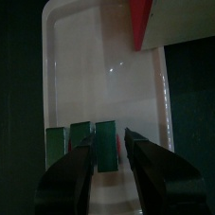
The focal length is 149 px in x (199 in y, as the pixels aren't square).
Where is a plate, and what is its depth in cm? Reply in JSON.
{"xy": [86, 66], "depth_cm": 18.7}
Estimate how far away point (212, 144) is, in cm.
16.5
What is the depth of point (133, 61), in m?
0.182
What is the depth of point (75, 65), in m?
0.188
